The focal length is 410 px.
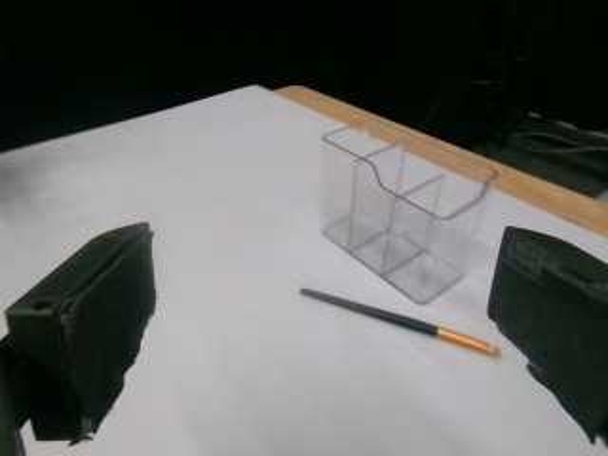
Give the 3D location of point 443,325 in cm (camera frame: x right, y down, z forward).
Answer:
(10.6, 7.5, 32.1)

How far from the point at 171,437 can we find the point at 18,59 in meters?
1.290

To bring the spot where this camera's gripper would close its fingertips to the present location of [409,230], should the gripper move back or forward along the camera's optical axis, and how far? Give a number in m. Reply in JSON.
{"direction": "forward", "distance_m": 0.198}

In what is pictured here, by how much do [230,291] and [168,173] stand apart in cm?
22.4

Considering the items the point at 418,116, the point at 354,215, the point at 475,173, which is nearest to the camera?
the point at 475,173

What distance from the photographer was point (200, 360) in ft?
0.963

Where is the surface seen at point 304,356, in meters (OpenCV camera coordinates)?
(0.000, 0.092, 0.297)

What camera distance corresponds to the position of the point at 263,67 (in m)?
1.595

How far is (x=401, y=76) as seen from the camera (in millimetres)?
1591

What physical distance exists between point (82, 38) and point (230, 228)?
111.4 cm

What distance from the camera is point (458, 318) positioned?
1.070ft

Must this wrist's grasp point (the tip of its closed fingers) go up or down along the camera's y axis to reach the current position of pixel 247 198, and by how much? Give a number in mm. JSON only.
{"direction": "up", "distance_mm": 39}

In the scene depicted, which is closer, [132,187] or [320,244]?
[320,244]

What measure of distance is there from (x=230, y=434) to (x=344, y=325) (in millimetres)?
114

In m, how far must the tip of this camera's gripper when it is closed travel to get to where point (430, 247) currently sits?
0.209

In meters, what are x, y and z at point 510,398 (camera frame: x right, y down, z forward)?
(0.133, 0.110, 0.273)

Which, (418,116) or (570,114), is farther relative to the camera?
(570,114)

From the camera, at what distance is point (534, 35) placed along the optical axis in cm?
139.9

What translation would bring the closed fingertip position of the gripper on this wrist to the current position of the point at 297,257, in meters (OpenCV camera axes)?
(-0.009, 0.021, 0.270)

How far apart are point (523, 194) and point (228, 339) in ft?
1.242

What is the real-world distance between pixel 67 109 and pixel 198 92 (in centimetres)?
44.8

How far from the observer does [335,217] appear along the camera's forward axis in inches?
14.98

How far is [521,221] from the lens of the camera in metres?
0.428

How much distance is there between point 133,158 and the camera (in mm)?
531

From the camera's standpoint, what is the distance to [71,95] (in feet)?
4.105

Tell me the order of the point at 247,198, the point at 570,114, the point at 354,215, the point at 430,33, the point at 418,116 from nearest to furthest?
the point at 354,215, the point at 247,198, the point at 430,33, the point at 418,116, the point at 570,114

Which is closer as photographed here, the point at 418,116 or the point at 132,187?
the point at 132,187
